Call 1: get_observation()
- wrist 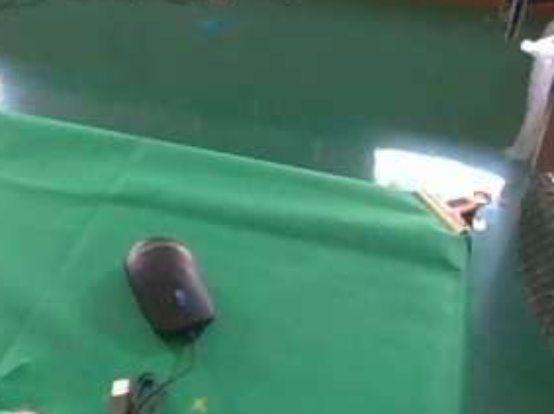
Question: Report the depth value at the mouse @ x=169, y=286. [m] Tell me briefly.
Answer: Depth: 0.71 metres.

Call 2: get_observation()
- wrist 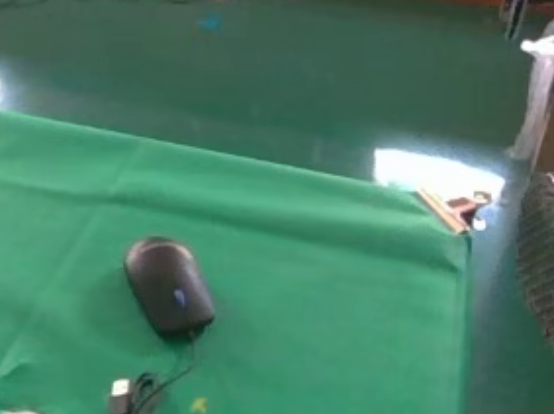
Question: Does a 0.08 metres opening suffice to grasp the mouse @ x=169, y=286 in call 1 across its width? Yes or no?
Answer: yes

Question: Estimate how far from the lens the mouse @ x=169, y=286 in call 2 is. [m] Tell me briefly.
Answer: 0.71 metres from the camera.

